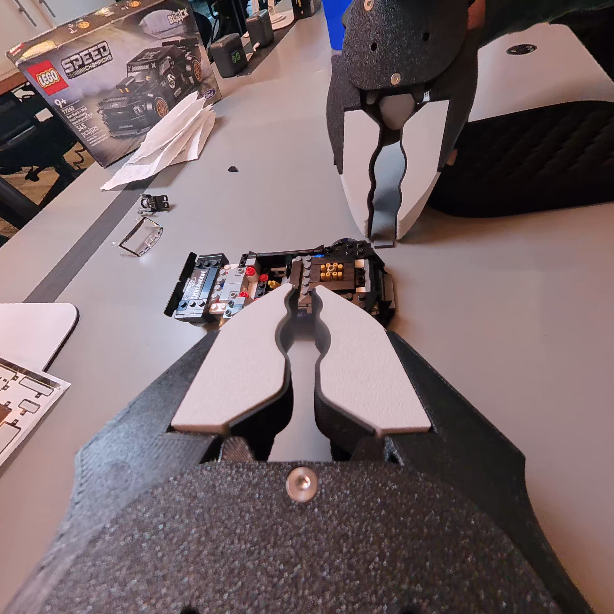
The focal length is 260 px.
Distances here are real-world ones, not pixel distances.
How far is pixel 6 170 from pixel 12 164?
0.288 feet

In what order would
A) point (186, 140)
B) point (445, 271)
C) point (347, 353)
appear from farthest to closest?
point (186, 140), point (445, 271), point (347, 353)

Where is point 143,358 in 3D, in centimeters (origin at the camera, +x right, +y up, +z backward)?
(-13.7, -4.3, -21.6)

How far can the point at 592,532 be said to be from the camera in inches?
4.45

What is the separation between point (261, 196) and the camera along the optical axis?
1.005ft

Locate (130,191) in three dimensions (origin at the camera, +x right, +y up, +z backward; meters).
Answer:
(-0.264, 0.173, -0.386)

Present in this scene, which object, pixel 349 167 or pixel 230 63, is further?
pixel 230 63

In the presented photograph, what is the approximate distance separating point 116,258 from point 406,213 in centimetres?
31.7

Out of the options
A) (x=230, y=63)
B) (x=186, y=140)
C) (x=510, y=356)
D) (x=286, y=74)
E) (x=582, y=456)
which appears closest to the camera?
(x=582, y=456)

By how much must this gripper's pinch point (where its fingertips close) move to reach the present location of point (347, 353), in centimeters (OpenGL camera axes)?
(1.5, -2.5, 5.9)

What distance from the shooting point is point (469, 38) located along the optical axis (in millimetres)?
150

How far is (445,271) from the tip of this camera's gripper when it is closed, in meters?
0.123

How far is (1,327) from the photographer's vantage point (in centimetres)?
26.9

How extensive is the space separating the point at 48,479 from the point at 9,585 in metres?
0.051

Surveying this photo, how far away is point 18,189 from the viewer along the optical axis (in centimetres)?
221.7

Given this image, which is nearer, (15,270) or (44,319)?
(44,319)

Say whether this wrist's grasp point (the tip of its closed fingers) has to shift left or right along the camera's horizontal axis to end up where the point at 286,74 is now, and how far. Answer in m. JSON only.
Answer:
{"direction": "left", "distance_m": 0.042}

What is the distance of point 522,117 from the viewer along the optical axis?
0.815 ft

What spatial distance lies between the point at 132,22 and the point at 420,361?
1.958ft

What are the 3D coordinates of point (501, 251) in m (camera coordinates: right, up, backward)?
(0.150, 0.042, -0.198)

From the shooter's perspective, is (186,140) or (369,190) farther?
(186,140)

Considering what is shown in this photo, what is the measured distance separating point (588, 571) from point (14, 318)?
1.540 ft

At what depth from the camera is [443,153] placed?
0.577 ft

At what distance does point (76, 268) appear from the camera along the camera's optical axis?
30.7 centimetres

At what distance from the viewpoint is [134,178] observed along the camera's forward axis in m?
0.378

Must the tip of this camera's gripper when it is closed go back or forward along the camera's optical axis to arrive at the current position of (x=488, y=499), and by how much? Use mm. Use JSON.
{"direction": "back", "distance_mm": 92}

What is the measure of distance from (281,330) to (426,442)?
2.22 inches
